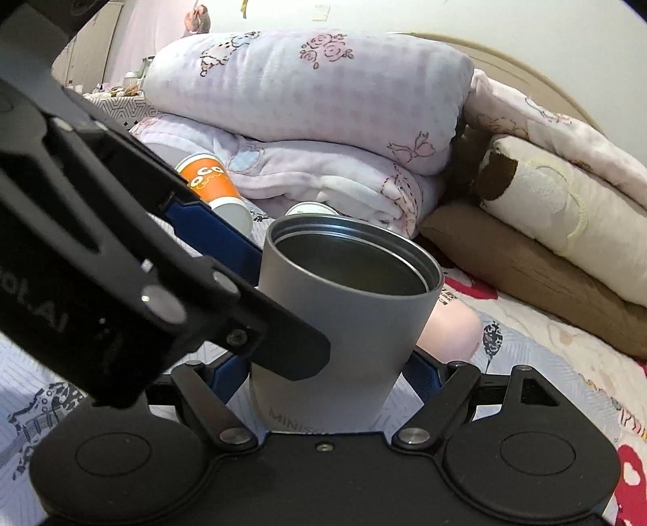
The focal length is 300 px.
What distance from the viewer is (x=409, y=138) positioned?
368mm

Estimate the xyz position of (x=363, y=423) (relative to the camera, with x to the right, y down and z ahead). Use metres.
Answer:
(0.017, 0.060, 0.117)

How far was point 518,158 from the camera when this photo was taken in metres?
0.36

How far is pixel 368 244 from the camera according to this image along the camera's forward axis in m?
0.14

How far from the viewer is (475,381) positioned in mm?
81

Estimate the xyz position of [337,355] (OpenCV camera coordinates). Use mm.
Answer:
(5, 24, 96)

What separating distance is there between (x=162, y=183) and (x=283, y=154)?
1.144 feet

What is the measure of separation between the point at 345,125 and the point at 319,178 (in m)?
0.09

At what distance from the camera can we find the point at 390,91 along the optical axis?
32.6 cm

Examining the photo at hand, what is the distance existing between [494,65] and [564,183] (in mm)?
576

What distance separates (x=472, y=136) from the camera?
0.49 meters

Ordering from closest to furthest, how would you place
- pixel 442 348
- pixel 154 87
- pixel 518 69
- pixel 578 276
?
pixel 442 348 < pixel 578 276 < pixel 154 87 < pixel 518 69

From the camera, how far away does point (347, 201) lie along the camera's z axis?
39.4 centimetres

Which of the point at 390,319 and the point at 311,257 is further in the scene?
the point at 311,257

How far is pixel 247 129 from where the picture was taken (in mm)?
449

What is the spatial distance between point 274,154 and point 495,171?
343mm

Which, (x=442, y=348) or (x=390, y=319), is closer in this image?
(x=390, y=319)

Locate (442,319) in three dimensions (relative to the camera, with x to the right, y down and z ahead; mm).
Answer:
(82, 27, 195)

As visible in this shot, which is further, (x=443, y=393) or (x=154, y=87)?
(x=154, y=87)

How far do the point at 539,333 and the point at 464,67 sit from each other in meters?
0.39

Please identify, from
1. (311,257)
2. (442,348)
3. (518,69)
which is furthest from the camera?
(518,69)

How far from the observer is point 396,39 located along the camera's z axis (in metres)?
0.32

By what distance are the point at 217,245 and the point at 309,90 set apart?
13.28 inches
